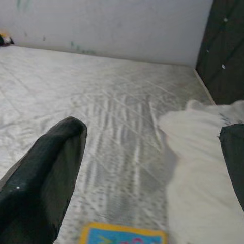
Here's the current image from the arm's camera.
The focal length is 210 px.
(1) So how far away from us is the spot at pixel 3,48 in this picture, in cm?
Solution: 140.1
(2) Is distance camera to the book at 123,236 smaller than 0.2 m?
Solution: No
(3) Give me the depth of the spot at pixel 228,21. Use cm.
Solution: 92.1
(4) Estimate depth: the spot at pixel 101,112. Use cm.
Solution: 86.6
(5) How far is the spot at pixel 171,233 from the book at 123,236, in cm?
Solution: 11.8
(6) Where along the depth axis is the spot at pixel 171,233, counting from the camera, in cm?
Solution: 41.0
